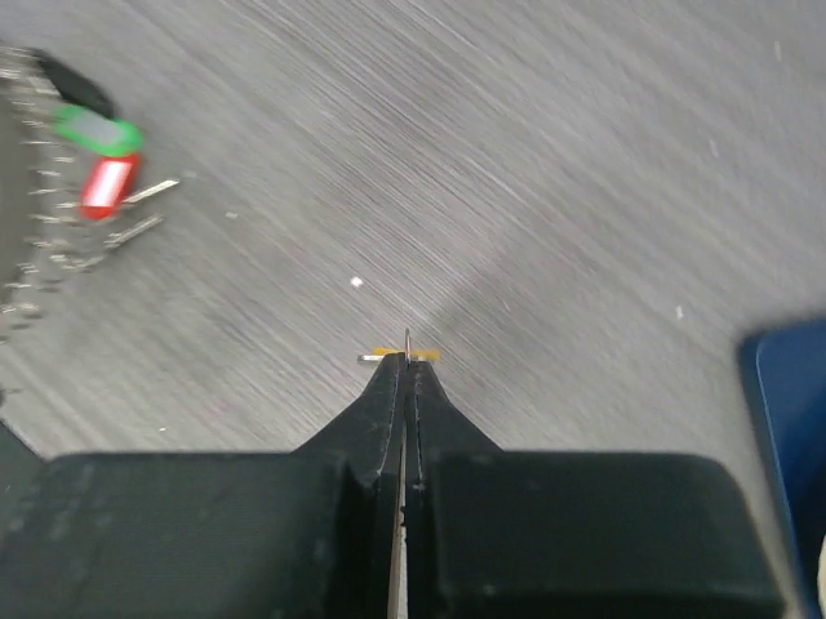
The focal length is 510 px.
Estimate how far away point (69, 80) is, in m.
0.286
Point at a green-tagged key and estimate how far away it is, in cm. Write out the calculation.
Pixel: (110, 138)
Edge pixels: (56, 119), (141, 147)
Size in pixels = √((141 − 56)² + (147 − 119)²) = 89 px
True size ≈ 5.1 cm
Distance from the camera = focal length × true size ÷ size in pixels = 510 × 5.1 ÷ 89 = 29.2 cm
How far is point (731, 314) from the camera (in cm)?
26.3
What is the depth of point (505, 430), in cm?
26.6
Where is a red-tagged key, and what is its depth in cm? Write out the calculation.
Pixel: (107, 187)
Edge pixels: (92, 219), (121, 157)
Size in pixels = √((121 − 92)² + (219 − 157)²) = 68 px
True size ≈ 3.8 cm
Distance from the camera = focal length × true size ÷ size in pixels = 510 × 3.8 ÷ 68 = 28.5 cm
